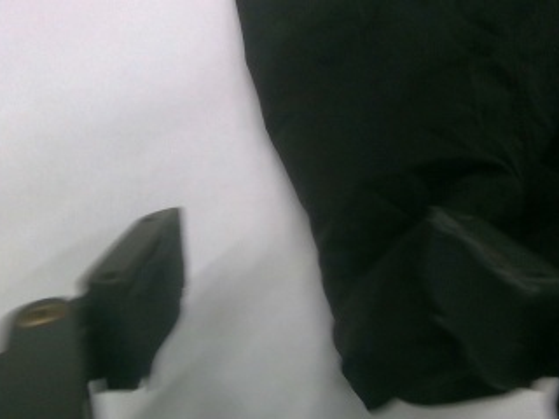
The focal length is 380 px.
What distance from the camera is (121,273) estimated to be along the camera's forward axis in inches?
2.58

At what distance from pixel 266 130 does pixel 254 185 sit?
0.03m

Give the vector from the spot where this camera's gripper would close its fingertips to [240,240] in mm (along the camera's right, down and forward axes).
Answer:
(-20, 4, 17)

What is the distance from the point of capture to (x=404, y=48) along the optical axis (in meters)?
0.16

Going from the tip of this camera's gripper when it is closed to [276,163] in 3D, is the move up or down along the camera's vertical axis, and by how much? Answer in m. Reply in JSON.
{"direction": "up", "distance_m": 0.024}

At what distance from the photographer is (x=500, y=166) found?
0.14m

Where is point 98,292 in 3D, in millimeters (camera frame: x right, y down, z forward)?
(-30, 14, 62)

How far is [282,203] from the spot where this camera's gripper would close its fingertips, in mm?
25

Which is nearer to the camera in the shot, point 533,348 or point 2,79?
point 533,348

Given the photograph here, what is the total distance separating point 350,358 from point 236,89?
0.384ft

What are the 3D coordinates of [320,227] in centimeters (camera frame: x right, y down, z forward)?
(1.3, 0.6, 11.7)

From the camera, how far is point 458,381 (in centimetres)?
9.7

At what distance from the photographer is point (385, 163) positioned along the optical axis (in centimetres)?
12.8

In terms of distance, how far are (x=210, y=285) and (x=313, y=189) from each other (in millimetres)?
46

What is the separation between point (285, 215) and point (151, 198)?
0.157 feet

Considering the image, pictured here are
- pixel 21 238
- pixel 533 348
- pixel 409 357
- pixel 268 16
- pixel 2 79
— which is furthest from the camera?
pixel 268 16

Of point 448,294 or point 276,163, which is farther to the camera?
point 276,163

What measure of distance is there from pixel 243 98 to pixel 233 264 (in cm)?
7.4

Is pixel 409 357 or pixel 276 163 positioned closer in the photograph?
pixel 409 357

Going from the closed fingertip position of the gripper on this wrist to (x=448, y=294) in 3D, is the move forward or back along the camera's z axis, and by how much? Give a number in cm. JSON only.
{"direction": "back", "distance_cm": 2.7}

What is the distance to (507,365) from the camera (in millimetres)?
69

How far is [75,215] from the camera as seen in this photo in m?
0.12

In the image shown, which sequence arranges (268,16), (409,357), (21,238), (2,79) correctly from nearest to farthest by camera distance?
(409,357) < (21,238) < (2,79) < (268,16)

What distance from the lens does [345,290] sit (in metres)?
0.11

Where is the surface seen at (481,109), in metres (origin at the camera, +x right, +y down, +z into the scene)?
(0.081, -0.041, 0.155)

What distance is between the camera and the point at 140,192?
0.434 feet
